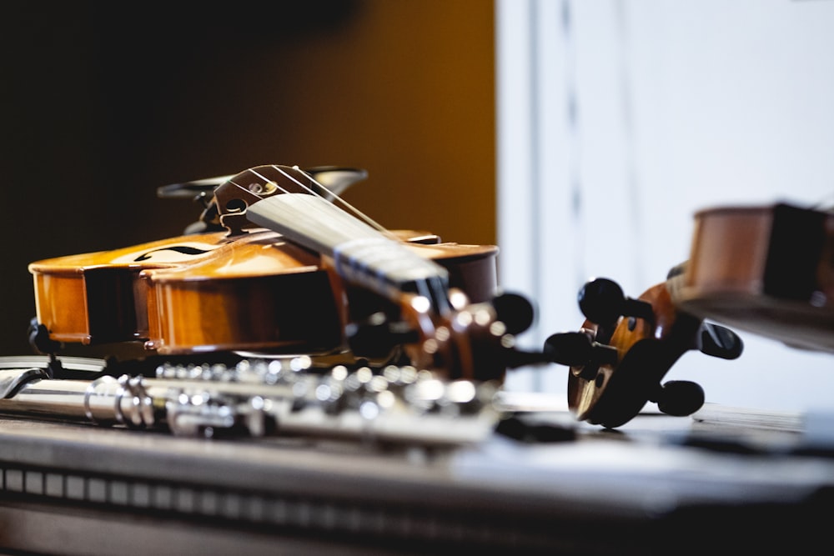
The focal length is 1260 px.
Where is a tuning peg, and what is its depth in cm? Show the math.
Pixel: (610, 303)
Endpoints: (578, 296), (654, 313)
Span in pixels = √((654 − 578)² + (313 − 296)²) = 78 px
Physical span ≈ 3.4 cm
Distance = focal length × physical span / span in pixels = 1260 × 3.4 / 78 = 54.9 cm
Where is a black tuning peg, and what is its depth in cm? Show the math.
Pixel: (578, 350)
Endpoints: (545, 345), (616, 356)
Span in pixels = √((616 − 545)² + (356 − 345)²) = 72 px
Physical span ≈ 3.2 cm
Distance = focal length × physical span / span in pixels = 1260 × 3.2 / 72 = 56.0 cm
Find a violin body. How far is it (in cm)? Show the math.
Pixel: (223, 292)
Endpoints: (36, 302), (493, 278)
Span in pixels = √((493 − 36)² + (302 − 278)²) = 458 px
Physical span ≈ 20.8 cm
Distance = focal length × physical span / span in pixels = 1260 × 20.8 / 458 = 57.2 cm
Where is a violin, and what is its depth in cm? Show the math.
Pixel: (288, 286)
Endpoints: (29, 269), (530, 307)
Span in pixels = √((530 − 29)² + (307 − 269)²) = 502 px
Physical span ≈ 22.5 cm
Distance = focal length × physical span / span in pixels = 1260 × 22.5 / 502 = 56.5 cm
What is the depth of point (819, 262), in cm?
44.8
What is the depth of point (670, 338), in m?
0.554
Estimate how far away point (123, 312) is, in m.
0.686
